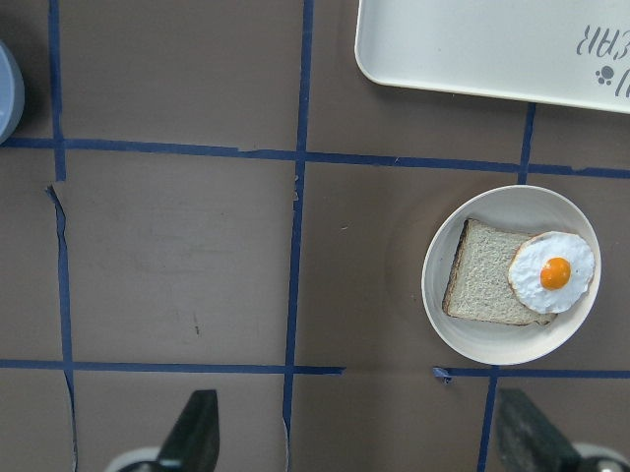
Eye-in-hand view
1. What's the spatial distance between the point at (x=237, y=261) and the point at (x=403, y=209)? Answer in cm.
18.6
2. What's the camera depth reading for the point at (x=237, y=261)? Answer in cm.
48.9
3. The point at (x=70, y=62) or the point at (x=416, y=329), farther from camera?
point at (x=416, y=329)
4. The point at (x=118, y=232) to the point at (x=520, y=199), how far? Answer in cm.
42.2
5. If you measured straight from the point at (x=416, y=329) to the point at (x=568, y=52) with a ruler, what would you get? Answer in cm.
33.6
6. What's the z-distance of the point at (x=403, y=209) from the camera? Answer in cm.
49.2
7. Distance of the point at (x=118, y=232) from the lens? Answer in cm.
47.4
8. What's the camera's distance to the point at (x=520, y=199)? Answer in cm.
48.2
